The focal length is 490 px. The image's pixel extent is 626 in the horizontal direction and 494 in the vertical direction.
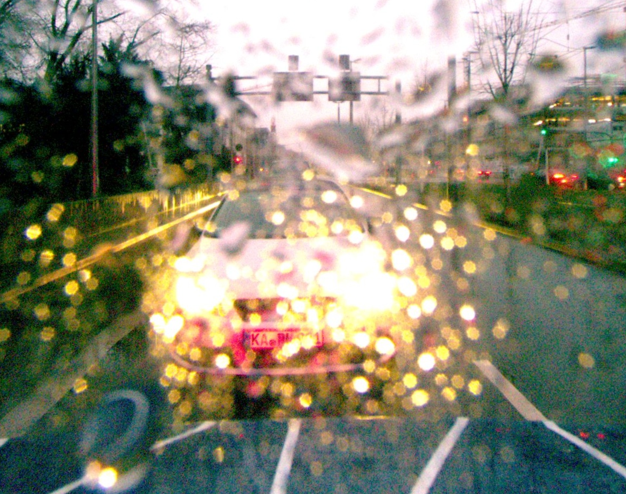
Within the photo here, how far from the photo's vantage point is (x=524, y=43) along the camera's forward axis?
521 inches

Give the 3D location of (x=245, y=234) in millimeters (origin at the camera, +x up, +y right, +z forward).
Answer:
(162, -780, 5669)

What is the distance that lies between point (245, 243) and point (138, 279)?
305cm

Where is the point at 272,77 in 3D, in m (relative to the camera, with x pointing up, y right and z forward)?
(9.89, -2.37, 27.43)

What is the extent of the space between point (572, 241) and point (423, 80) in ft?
50.7

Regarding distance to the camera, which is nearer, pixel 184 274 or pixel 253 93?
pixel 184 274

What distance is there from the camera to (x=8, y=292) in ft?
21.8

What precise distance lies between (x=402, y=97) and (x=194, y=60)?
13.1 metres

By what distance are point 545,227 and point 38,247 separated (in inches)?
417

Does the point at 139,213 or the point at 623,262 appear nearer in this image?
the point at 623,262

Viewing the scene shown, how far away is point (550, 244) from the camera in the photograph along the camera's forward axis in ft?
30.3

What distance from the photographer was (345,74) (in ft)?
91.6

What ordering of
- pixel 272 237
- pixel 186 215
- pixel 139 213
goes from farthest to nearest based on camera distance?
pixel 186 215, pixel 139 213, pixel 272 237

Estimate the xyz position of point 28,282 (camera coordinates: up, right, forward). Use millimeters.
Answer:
(-490, -4126, 7148)

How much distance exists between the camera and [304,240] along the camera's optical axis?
5455 mm

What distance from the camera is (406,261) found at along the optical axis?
8586 mm

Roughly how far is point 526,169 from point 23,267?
74.7m

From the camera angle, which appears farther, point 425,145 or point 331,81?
point 331,81

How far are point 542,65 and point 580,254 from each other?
294 inches

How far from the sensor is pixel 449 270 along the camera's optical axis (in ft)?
26.1

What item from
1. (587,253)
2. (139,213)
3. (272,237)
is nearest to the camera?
(272,237)

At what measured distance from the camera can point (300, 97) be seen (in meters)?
28.0

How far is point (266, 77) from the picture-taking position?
89.9 ft
